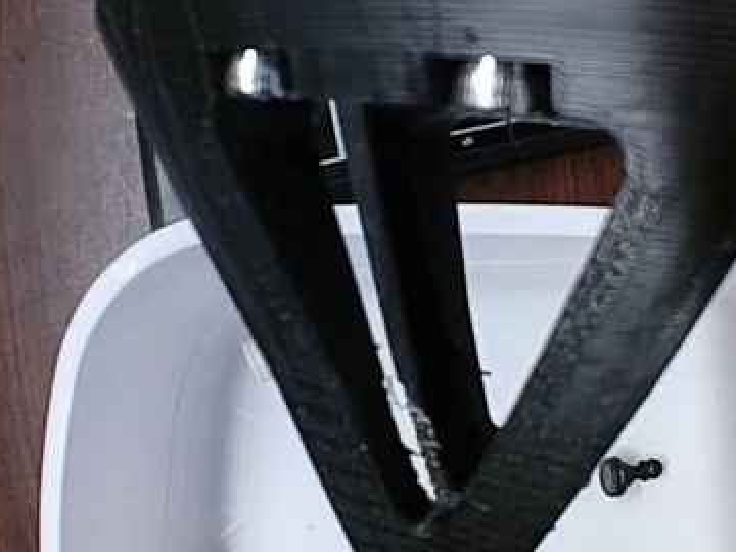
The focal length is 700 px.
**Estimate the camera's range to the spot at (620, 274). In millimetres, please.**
49 mm

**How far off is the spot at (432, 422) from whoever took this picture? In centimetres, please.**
9.6 cm

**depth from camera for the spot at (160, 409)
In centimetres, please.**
24.5 cm

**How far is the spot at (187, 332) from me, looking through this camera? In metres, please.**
0.243 m

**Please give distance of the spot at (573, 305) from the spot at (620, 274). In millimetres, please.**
5 mm

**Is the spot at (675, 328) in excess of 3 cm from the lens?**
yes

